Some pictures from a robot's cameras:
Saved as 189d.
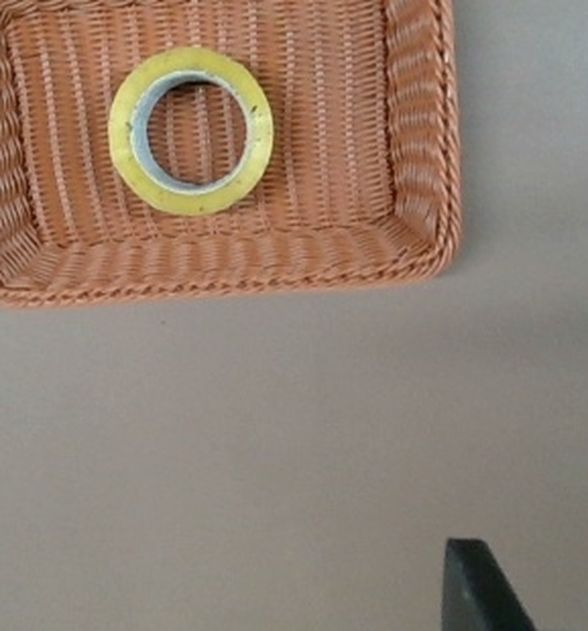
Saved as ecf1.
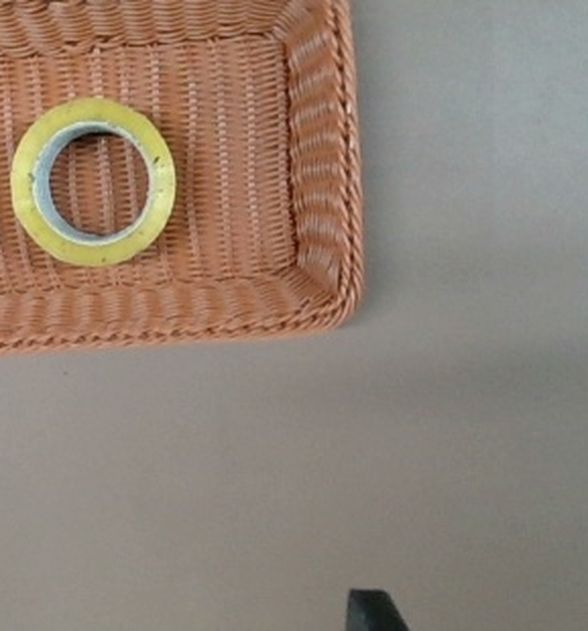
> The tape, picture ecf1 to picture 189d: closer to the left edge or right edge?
Right edge.
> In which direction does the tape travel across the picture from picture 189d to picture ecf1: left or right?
Left.
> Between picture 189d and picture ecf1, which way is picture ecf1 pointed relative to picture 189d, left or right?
Right.
